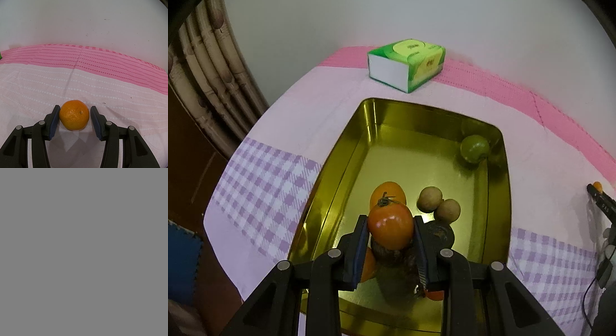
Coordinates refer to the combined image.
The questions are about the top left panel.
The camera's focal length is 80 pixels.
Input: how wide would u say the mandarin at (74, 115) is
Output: 4.0 cm
